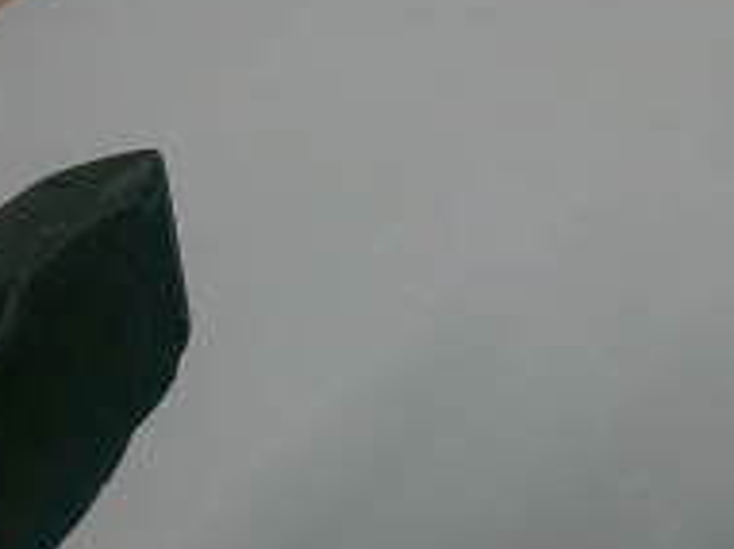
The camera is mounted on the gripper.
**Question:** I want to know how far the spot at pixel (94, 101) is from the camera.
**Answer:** Approximately 313 mm

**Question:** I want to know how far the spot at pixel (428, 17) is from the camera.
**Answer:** Approximately 282 mm

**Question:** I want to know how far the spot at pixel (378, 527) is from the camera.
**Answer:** Approximately 167 mm

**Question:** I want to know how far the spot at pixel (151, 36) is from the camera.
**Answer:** Approximately 335 mm

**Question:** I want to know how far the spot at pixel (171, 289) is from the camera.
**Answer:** Approximately 94 mm

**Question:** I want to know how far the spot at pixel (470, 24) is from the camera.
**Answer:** Approximately 270 mm

